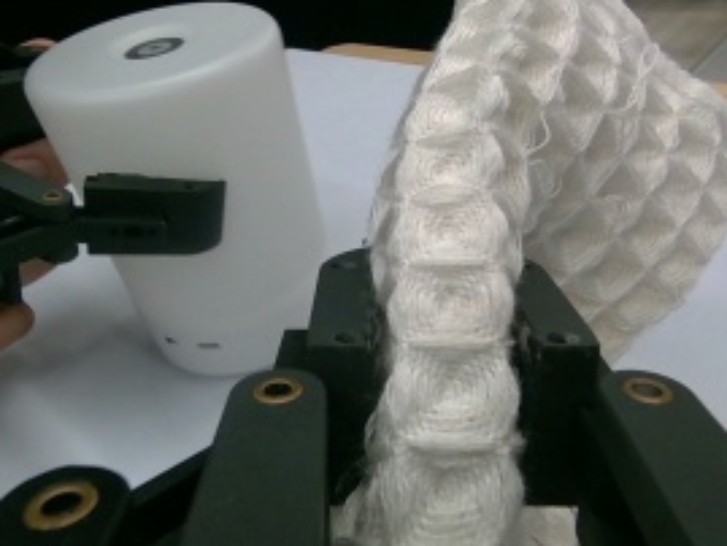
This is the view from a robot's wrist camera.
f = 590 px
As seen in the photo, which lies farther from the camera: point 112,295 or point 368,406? It would be point 112,295.
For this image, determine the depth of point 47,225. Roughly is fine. 172 mm, roughly.
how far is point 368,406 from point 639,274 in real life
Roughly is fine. roughly 83 mm
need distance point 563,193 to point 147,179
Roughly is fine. Around 129 mm.
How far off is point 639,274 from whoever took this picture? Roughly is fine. Roughly 132 mm from the viewpoint.
